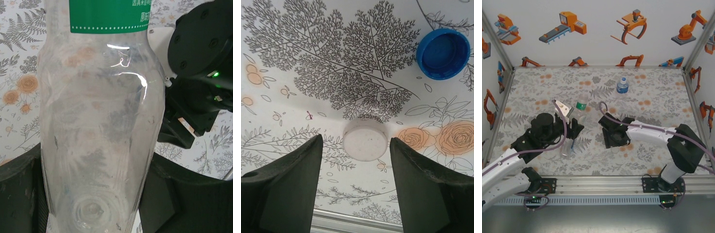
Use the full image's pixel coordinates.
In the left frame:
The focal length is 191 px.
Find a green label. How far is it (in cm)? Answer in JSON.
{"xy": [102, 14], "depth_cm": 5.9}
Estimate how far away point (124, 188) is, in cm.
9.2
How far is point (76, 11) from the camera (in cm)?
6.1
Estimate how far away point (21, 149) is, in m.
0.333
